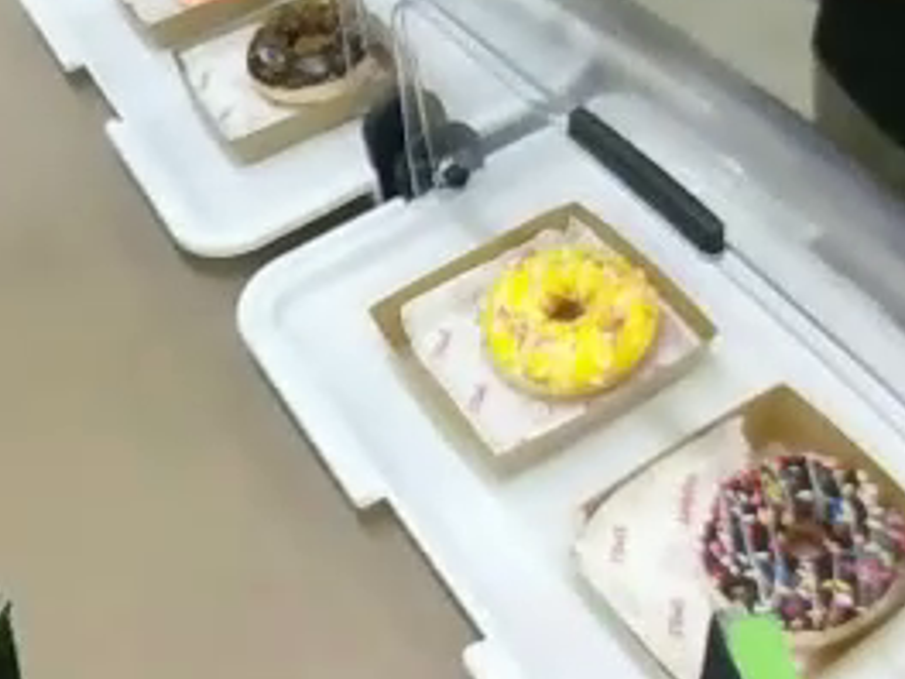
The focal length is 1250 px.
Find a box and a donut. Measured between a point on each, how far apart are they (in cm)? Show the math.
Box: pixel (570, 416), depth ≈ 63.4 cm
Donut: pixel (570, 313), depth ≈ 67.2 cm
Gap across the image ≈ 5.3 cm
Depth gap = 67.2 − 63.4 = 3.8 cm
Distance = √(gap across the image² + depth gap²) = √(5.3² + 3.8²) = 6.5 cm
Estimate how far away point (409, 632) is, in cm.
58.4
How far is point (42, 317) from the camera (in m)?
0.789
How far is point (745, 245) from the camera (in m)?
0.461
